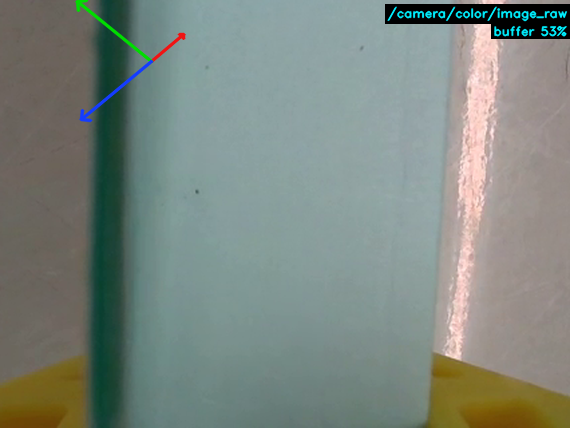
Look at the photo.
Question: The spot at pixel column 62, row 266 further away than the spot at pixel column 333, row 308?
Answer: yes

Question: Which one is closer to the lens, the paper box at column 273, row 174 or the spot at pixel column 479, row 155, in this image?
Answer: Between the paper box at column 273, row 174 and the spot at pixel column 479, row 155, the one more in the foreground is the paper box at column 273, row 174.

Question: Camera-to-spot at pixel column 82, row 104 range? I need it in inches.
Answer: The spot at pixel column 82, row 104 sits 5.9 in from the camera.

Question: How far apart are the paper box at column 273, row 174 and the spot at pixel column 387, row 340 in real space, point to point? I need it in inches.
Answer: Measured point to point, the paper box at column 273, row 174 and the spot at pixel column 387, row 340 are 0.9 in apart.

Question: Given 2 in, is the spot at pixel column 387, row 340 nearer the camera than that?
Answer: no

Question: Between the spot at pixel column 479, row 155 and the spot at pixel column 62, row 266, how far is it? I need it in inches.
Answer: A string stretched from the spot at pixel column 62, row 266 to the spot at pixel column 479, row 155 would measure 5.3 in.

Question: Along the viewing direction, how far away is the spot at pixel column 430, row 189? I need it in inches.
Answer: The spot at pixel column 430, row 189 has a depth from the camera of 2.4 in.

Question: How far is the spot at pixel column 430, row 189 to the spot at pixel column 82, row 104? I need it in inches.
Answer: Straight-line distance, the spot at pixel column 430, row 189 to the spot at pixel column 82, row 104: 4.8 in.

